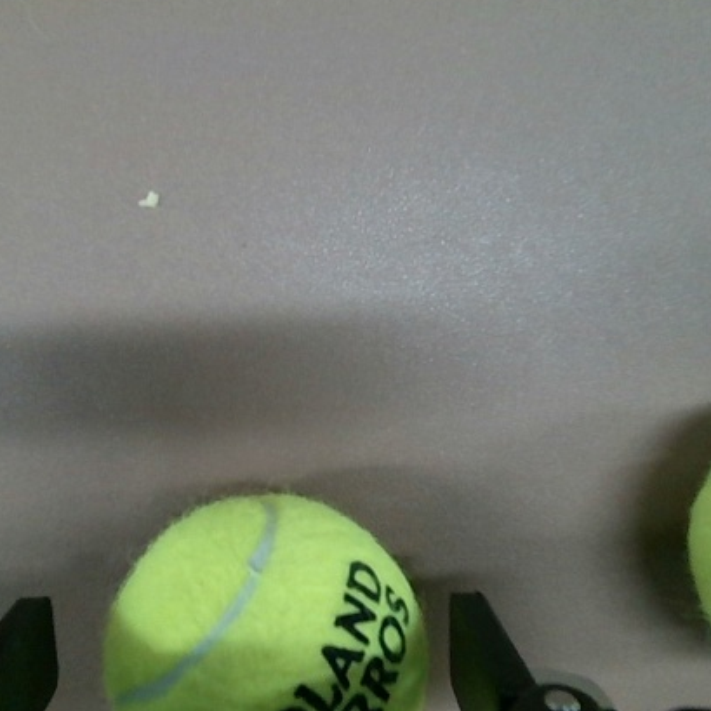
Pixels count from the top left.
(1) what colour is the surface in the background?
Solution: The surface is grey.
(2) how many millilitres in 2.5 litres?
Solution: 2500 millilitres
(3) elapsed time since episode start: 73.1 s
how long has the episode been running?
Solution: It has been running for 73.1 s.
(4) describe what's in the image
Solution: A yellow-green tennis ball with black lettering sits between two dark gripper fingers on a plain grey surface, with part of another yellow-green ball at the right edge.
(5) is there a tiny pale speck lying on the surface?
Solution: Yes, there's a tiny pale speck on the upper left of the surface.
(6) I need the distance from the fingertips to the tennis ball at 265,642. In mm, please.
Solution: approximately 49 mm
